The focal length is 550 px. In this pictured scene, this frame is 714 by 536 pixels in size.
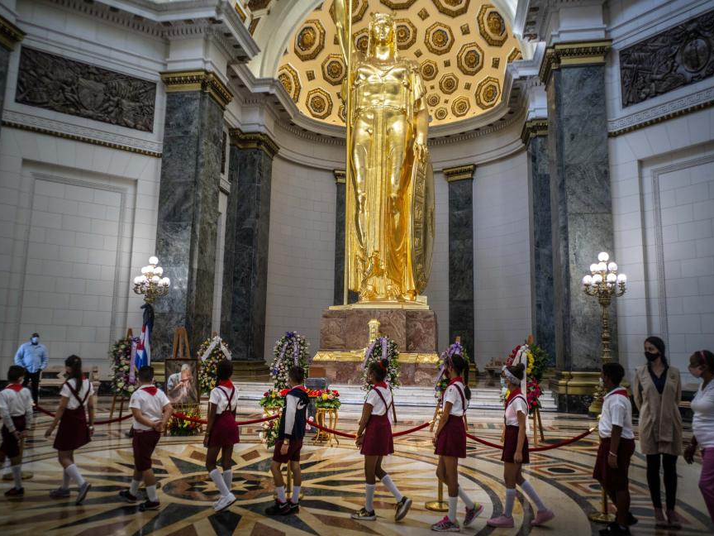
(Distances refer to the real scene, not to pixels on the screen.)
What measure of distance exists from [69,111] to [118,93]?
45.3 inches

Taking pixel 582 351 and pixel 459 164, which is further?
pixel 459 164

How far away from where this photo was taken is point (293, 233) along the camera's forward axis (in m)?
18.5

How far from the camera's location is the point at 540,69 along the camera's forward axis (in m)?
12.4

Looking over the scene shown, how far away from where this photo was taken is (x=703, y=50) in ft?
32.5

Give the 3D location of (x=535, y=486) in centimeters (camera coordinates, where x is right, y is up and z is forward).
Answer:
(169, -208, 524)

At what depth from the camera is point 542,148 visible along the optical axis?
14820 mm

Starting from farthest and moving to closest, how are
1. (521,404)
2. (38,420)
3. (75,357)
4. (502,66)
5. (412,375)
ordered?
1. (502,66)
2. (412,375)
3. (38,420)
4. (75,357)
5. (521,404)

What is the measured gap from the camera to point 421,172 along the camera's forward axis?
534 inches

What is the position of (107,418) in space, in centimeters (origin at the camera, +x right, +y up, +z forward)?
(-414, -248, 906)

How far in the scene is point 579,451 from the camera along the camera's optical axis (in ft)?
23.1

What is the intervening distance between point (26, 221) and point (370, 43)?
927cm

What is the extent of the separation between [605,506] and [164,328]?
990cm

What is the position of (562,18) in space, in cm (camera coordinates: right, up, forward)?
(420, 510, 1128)

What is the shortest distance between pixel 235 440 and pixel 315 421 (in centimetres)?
324

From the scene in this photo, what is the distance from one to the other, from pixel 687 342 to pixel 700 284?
3.46 feet

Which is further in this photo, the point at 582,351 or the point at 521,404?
the point at 582,351

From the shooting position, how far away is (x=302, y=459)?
635 centimetres

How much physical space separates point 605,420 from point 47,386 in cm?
1132

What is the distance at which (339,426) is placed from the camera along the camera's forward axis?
848 cm

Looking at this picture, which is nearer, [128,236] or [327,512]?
[327,512]

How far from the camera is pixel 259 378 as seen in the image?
15491 millimetres

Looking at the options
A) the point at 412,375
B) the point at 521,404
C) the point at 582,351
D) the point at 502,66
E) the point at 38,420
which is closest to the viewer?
the point at 521,404
